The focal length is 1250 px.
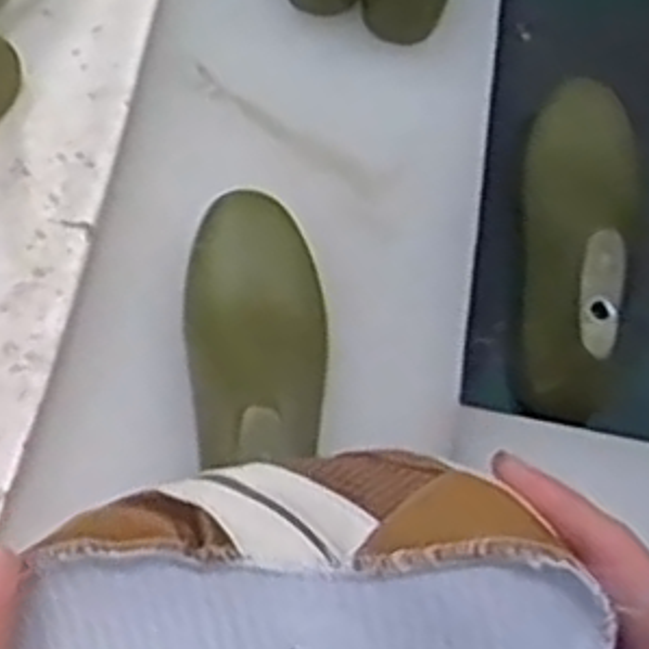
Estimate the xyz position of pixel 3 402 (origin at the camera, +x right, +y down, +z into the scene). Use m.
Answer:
(-0.179, 0.044, 0.687)

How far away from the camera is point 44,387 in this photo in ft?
2.253

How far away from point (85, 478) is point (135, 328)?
96mm

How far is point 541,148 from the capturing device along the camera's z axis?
2.810ft

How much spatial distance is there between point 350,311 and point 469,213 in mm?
103

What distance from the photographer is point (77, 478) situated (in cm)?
70.9

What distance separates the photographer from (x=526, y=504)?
0.463 m

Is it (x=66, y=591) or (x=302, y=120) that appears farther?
(x=302, y=120)

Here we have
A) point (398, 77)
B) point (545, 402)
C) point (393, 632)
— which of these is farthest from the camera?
point (398, 77)

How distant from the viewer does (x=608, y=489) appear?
29.37 inches

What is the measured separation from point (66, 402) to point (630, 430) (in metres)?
0.327

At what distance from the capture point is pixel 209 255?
70.5 cm

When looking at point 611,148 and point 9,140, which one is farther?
point 611,148

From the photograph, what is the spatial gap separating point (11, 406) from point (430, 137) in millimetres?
323

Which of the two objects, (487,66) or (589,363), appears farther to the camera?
(487,66)

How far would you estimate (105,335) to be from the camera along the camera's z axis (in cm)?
73.6

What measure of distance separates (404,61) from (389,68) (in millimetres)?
13

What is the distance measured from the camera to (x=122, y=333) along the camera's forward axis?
0.743 meters

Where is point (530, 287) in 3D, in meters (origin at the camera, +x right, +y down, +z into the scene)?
(0.131, -0.024, 0.815)

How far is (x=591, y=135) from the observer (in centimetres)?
86.0

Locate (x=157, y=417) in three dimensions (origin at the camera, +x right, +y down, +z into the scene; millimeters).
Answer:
(-97, 54, 726)

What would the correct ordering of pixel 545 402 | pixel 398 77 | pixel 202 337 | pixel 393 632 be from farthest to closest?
1. pixel 398 77
2. pixel 545 402
3. pixel 202 337
4. pixel 393 632

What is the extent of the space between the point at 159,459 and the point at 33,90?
25.4 cm
